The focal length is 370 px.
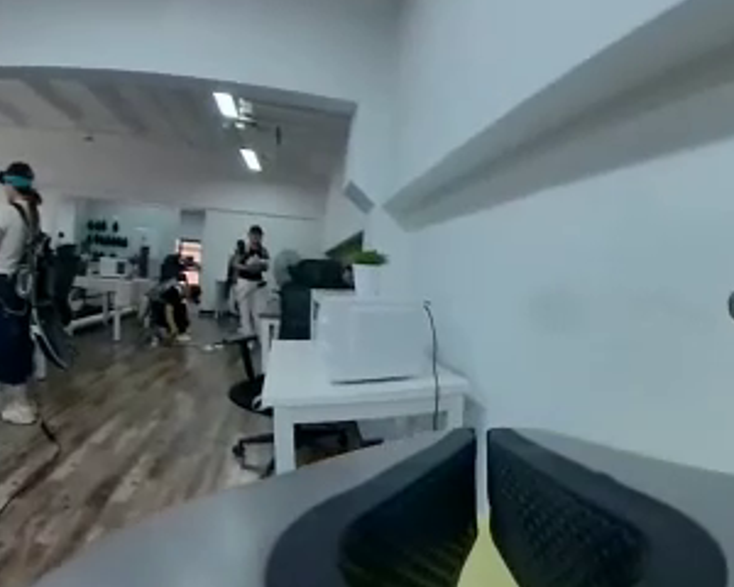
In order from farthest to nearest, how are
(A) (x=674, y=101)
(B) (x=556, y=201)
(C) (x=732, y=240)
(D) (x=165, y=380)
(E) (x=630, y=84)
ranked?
(D) (x=165, y=380) > (B) (x=556, y=201) > (E) (x=630, y=84) > (A) (x=674, y=101) > (C) (x=732, y=240)

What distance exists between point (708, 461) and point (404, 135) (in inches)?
65.17

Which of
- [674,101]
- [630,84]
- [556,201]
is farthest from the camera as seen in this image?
[556,201]

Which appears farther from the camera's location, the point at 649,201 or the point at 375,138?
the point at 375,138

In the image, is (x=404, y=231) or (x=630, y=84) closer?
(x=630, y=84)

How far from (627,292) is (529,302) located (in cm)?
33.5

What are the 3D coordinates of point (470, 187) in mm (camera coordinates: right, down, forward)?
(371, -393, 1282)

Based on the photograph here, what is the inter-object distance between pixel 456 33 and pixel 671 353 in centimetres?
120.8

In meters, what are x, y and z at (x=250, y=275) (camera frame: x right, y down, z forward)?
(-1.426, -0.209, 4.650)

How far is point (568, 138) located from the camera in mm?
734

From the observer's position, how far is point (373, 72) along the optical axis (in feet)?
6.955

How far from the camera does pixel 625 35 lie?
0.384 m

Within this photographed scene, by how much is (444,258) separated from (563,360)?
83.3 cm

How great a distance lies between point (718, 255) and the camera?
1.276ft

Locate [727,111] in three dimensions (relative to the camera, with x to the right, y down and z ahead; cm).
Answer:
(53.2, -27.5, 34.3)

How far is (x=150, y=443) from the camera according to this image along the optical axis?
2170mm

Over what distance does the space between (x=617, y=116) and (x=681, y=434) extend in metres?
0.628

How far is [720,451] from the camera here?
1.232 ft

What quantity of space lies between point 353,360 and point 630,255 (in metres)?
0.789

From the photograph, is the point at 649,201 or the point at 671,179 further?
the point at 649,201

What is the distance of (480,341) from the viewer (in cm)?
118.8

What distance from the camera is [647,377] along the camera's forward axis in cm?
52.8

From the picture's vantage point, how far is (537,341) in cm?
87.3
